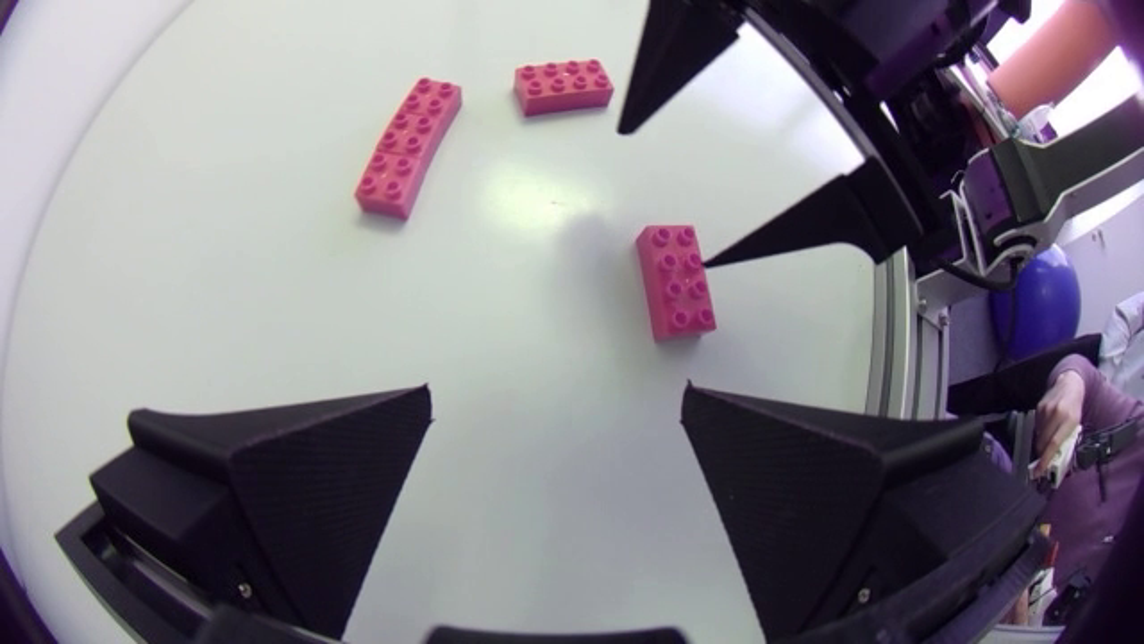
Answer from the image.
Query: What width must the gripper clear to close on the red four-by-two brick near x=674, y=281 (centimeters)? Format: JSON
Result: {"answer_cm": 3.5}
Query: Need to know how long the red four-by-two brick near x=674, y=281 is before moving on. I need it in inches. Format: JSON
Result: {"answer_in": 2.5}
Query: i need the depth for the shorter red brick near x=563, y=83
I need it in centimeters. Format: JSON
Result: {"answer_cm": 24.3}
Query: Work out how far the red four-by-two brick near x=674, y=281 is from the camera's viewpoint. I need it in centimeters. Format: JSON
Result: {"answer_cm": 21.1}
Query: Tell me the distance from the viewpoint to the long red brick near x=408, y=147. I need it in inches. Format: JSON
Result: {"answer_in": 8.4}
